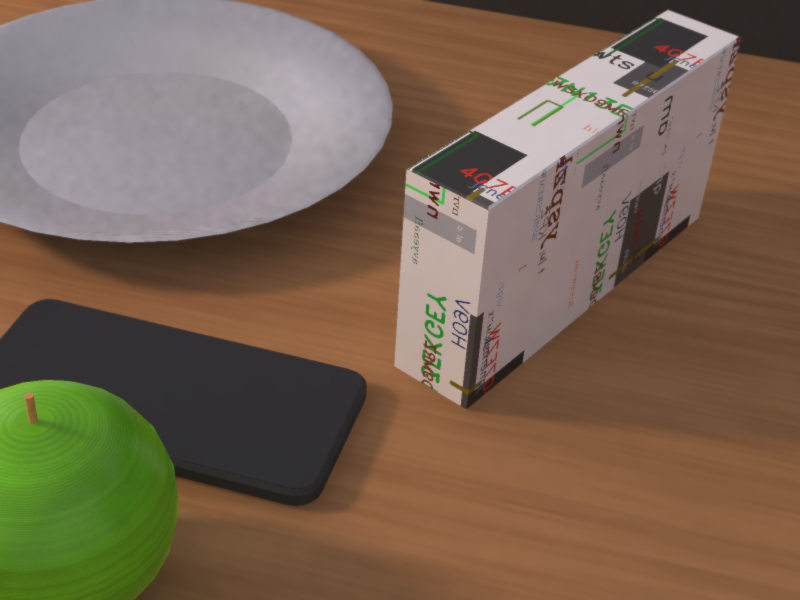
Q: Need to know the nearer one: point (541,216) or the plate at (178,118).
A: point (541,216)
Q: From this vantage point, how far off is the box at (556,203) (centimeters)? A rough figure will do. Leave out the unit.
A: 47
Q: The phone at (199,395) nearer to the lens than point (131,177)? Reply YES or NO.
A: YES
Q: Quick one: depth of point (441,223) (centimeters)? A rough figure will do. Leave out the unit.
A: 45
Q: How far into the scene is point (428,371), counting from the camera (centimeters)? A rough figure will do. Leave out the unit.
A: 50
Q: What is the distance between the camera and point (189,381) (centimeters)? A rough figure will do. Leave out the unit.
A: 49
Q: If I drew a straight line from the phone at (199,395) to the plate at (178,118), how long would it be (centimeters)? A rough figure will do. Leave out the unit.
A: 21
